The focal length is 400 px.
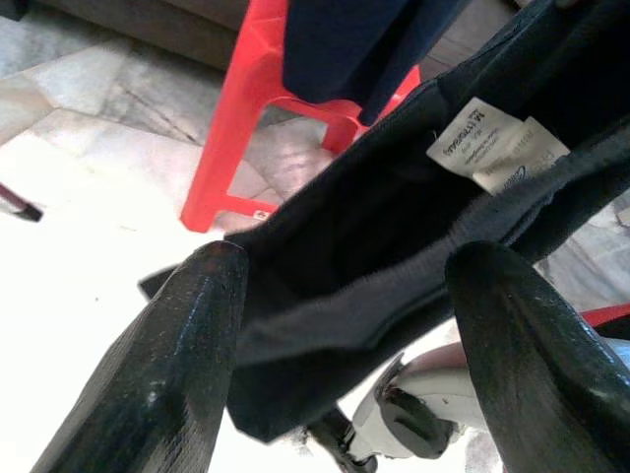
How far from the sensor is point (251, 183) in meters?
0.903

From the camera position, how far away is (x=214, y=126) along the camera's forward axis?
60.6cm

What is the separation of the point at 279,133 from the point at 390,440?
75.2 cm

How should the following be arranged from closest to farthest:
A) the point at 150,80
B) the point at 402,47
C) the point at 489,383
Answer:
1. the point at 489,383
2. the point at 402,47
3. the point at 150,80

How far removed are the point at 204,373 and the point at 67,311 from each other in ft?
2.319

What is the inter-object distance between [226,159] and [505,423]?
2.051ft

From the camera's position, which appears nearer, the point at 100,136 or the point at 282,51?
the point at 282,51

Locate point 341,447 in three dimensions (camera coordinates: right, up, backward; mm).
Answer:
(31, -302, -569)

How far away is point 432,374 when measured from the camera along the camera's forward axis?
35.8 centimetres

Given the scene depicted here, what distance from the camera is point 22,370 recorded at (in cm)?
58.7

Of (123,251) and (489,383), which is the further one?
(123,251)

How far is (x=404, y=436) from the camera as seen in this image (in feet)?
1.319

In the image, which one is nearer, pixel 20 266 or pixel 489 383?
pixel 489 383

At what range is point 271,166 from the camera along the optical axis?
3.038 feet

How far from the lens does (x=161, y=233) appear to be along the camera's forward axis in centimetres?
76.5

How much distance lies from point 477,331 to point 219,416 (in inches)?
2.20

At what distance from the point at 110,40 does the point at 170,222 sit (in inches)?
20.19

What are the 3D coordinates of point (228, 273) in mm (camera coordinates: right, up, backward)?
(-19, -7, -81)

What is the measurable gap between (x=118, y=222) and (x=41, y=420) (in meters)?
0.341

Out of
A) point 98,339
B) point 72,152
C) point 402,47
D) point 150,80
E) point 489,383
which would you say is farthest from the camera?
point 150,80

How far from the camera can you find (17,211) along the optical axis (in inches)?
26.31

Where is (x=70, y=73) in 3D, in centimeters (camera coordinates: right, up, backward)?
(-54.8, 36.0, -86.2)

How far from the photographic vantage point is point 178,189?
2.695 feet
